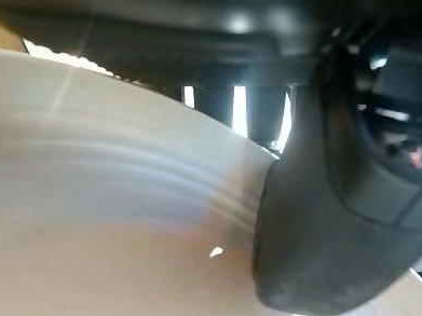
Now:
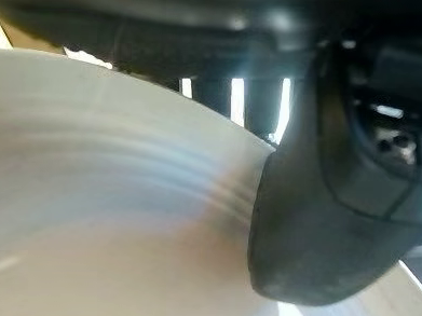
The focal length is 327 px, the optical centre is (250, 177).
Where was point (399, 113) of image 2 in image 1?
on the gripper
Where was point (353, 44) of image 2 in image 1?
on the gripper
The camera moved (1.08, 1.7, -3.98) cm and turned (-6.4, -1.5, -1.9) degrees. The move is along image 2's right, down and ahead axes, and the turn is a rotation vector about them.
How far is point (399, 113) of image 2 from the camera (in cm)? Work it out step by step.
In image 1: it moves with the camera, so can't triangulate
Depth by eye ≈ 5.0 cm
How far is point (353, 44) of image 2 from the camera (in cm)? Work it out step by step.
In image 1: it moves with the camera, so can't triangulate
Depth by eye ≈ 5.1 cm
